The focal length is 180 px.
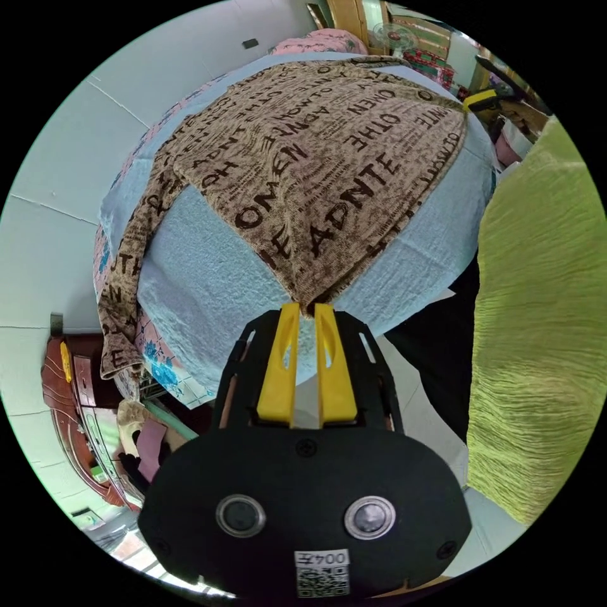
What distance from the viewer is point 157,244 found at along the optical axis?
0.339 m

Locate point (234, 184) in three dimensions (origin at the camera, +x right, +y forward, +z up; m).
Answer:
(-0.137, 0.289, 0.245)

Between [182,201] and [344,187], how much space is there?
15.05 inches

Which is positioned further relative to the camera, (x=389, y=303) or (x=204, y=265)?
(x=204, y=265)

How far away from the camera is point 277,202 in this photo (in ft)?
0.896

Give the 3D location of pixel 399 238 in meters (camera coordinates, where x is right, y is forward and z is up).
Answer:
(0.146, 0.240, 0.108)

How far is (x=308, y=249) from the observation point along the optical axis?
0.255 m

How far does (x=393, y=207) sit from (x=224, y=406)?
318 millimetres

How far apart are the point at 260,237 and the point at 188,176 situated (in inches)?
10.34

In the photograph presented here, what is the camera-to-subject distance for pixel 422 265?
0.763 ft

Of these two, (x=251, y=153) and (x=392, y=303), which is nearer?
(x=392, y=303)

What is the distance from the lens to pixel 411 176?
231 millimetres

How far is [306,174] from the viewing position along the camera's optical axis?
257 millimetres

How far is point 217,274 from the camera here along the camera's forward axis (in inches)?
11.73

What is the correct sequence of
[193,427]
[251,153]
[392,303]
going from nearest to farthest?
[392,303] < [251,153] < [193,427]

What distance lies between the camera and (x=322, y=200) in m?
0.255

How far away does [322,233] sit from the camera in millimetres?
254

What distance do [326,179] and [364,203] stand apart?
0.079 meters

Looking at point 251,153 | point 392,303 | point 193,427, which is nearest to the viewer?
point 392,303

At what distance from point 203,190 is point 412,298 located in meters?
0.432

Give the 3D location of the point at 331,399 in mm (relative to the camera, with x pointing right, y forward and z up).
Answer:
(11, 66, -37)

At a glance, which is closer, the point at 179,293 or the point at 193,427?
the point at 179,293

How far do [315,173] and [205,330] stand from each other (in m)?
0.332
